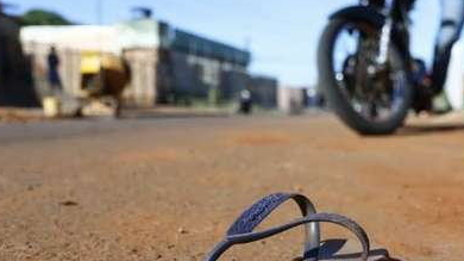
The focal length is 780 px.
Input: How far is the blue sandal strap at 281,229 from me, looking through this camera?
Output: ~0.603 meters
